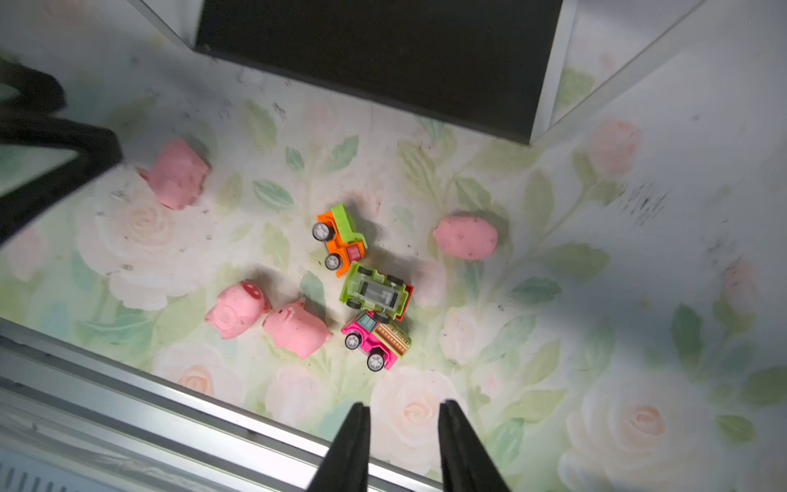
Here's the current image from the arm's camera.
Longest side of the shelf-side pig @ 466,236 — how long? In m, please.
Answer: About 0.048 m
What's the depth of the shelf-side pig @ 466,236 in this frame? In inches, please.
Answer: About 8.3 in
